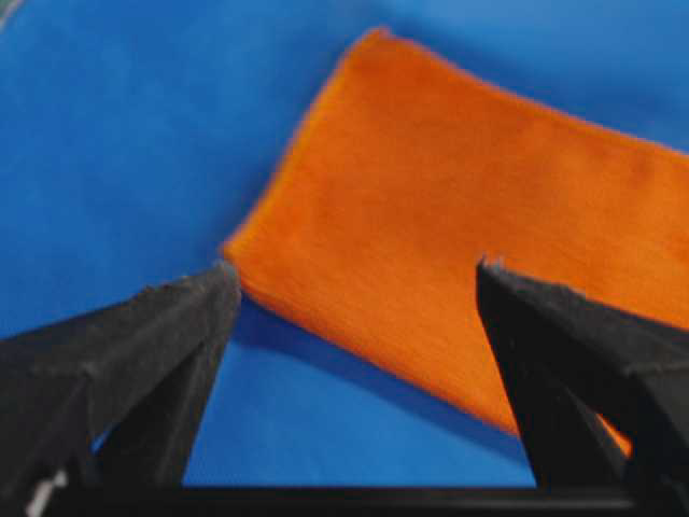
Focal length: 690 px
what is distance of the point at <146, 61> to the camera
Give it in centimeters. 31.5 centimeters
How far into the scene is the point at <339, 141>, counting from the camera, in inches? 11.8 inches
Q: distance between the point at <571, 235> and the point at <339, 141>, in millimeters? 105 millimeters
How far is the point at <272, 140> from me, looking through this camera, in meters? 0.300 meters
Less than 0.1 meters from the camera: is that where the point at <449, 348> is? no
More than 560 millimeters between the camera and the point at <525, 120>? no
